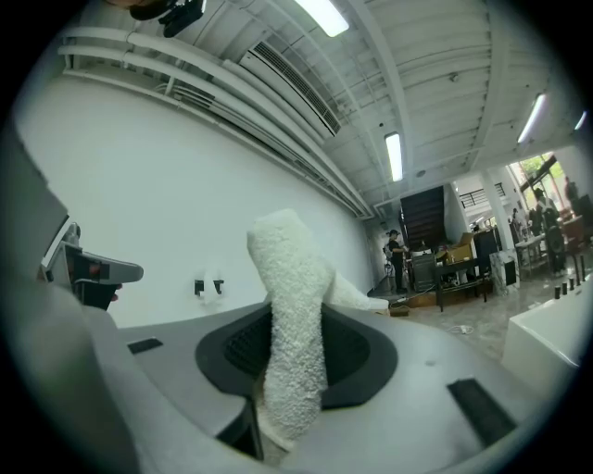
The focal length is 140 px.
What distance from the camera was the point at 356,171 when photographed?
2.61 meters

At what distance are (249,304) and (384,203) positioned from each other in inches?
152.11

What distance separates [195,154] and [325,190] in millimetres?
2105

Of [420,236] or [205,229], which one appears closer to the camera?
[205,229]

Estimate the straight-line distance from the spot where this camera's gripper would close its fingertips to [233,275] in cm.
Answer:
107.5

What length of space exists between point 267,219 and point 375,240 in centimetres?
525.2

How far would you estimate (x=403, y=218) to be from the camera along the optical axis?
3743 millimetres

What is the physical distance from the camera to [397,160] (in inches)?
70.16

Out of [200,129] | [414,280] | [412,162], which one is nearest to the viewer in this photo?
[200,129]

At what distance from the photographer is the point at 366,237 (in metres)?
4.53

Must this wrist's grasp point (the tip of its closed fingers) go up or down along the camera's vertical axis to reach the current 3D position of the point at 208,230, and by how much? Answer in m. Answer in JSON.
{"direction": "up", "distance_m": 0.070}

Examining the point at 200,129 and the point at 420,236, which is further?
the point at 420,236

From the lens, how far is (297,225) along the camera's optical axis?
0.12m

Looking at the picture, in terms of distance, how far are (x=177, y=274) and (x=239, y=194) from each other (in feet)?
2.83

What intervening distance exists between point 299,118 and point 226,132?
2.760 ft

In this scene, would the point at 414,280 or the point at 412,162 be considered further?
the point at 414,280

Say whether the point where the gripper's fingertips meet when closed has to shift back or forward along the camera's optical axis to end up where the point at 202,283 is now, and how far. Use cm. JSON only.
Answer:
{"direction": "forward", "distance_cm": 64.8}

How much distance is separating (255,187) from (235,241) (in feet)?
2.12

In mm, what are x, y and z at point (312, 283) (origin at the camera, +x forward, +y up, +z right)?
(96, -37, 12)

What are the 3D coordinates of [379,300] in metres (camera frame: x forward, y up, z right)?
(2.193, -1.255, 1.534)

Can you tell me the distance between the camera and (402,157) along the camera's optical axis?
1998 mm

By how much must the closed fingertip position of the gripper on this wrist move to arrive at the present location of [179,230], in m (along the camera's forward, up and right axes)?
(0.681, 0.062, -0.788)

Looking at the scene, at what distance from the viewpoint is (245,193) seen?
131.1 centimetres

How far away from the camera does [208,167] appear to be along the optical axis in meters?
1.06

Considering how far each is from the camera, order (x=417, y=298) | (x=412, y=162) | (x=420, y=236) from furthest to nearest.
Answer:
(x=420, y=236)
(x=417, y=298)
(x=412, y=162)

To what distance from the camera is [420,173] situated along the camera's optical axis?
6.575ft

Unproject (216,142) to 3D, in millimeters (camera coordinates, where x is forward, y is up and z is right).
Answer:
(1163, 923, -813)
